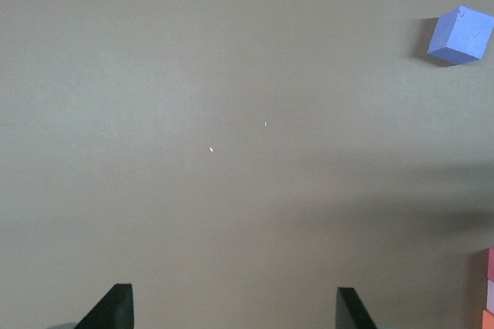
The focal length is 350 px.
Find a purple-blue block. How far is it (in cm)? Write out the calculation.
Position in the image: (463, 31)
Opposite edges: (435, 27), (486, 44)
Apparent size = √((486 − 435)² + (44 − 27)²) = 54 px
Actual size ≈ 8.1 cm
Distance from the camera = focal length × actual size ÷ apparent size = 350 × 8.1 ÷ 54 = 52.5 cm
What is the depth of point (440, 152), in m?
0.596
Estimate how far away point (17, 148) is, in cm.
57.4
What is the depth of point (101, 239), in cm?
60.0
